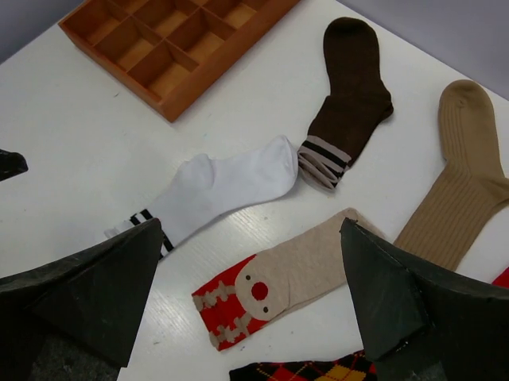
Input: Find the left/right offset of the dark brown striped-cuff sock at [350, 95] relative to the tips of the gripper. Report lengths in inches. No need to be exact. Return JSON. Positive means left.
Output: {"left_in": -5}
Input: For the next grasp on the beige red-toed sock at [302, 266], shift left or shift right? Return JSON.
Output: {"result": "right"}
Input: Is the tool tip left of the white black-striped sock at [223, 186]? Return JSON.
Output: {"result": false}
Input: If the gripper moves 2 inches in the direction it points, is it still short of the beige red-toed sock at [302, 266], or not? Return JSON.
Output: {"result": true}
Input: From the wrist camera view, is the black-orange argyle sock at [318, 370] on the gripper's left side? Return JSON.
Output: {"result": false}
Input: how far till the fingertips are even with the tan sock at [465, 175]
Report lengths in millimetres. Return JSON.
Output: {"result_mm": 204}
